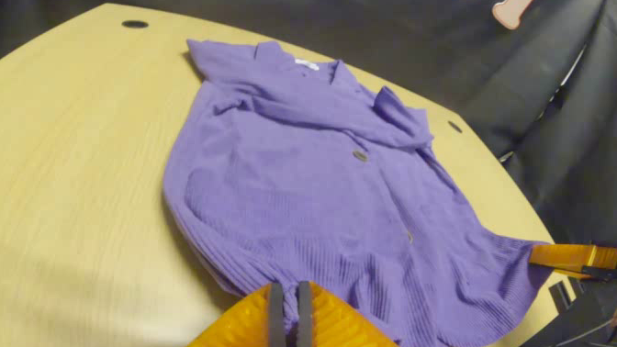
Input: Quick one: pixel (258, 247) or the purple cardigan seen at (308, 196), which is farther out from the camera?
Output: The purple cardigan seen at (308, 196) is further away.
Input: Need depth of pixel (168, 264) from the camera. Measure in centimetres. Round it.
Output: Estimated at 19 cm.
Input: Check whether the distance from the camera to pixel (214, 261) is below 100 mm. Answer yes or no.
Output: No
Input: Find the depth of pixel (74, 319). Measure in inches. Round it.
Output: 5 in.
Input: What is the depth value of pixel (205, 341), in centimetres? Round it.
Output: It's about 8 cm away.
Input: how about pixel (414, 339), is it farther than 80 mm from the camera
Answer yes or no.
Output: Yes
